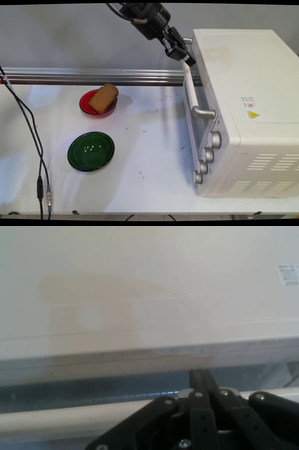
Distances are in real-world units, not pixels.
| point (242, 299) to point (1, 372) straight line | 0.223m |
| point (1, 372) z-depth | 0.240m |
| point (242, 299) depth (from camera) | 0.266m |
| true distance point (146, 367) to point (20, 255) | 0.166m |
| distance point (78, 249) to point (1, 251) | 0.075m |
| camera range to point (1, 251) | 0.283m |
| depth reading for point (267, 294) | 0.270m |
